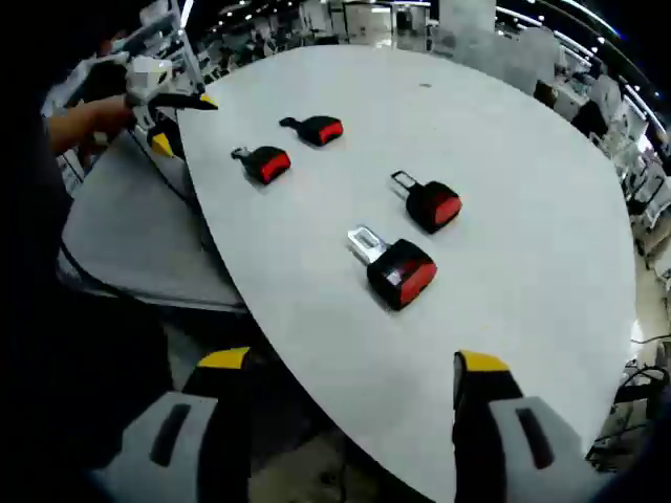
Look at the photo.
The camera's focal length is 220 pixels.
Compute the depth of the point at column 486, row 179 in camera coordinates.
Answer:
34.7 centimetres
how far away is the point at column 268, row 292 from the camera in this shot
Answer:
29.5 centimetres
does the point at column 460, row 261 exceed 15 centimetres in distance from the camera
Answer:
Yes
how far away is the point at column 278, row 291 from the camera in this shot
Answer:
29.6 centimetres
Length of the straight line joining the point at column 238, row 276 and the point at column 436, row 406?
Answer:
31.9 centimetres
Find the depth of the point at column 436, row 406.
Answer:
17.4 centimetres
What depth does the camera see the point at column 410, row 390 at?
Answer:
19.4 centimetres
